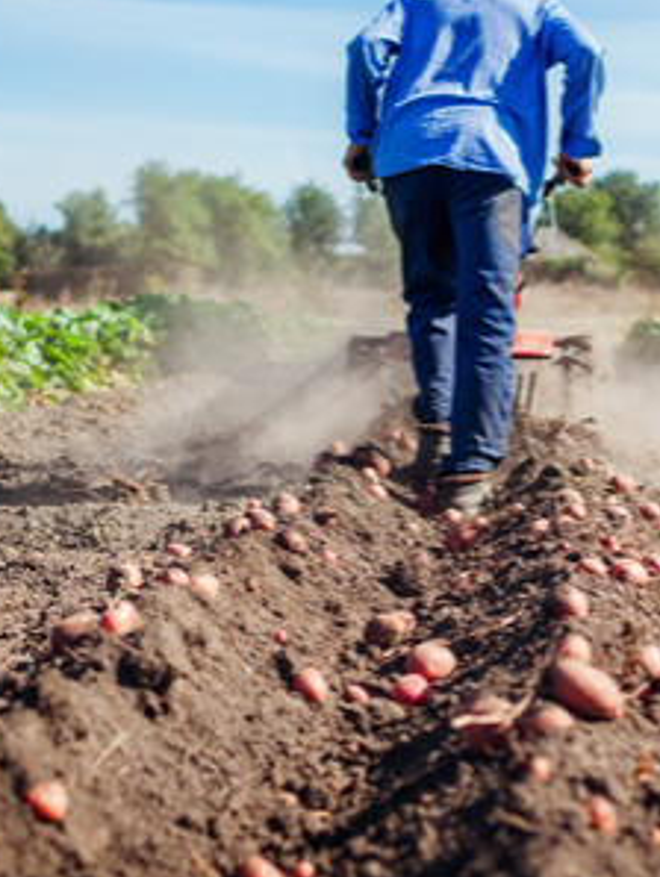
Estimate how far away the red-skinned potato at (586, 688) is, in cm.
184.5
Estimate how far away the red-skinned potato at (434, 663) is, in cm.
236.1
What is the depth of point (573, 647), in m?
2.08
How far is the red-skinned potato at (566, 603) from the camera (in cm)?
235.2
